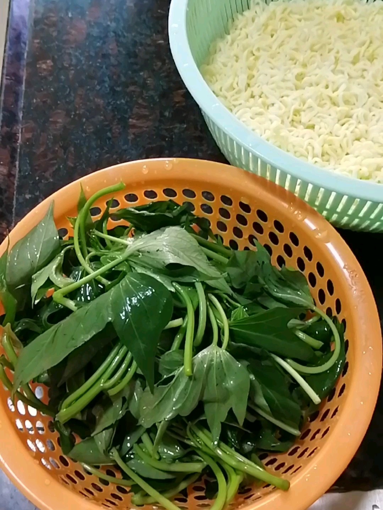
Q1. Can you see whether the point at <194, 385> or the point at <264, 96> is farther from the camera?
A1. the point at <264, 96>

Q2. From the viewpoint of this shot, is the sweet potato leaf located at <113, 307> under 1300 millimeters away?
A2. yes

Q3. What's the depth of the green stem located at <239, 460> in this frame? I need it in millimetres.
A3. about 568 millimeters

Q4. At what distance from the camera does the point at <248, 280> appear? I need it in millimetres.
A4. about 610 millimeters

Q5. The point at <177, 391> is how far from the camera? I need it in millimetres.
A5. about 551 millimeters

Q6. Length of the straight line joining the sweet potato leaf located at <113, 307> and the green stem located at <239, 460>? I need it in millimetres.
A6. about 137 millimeters

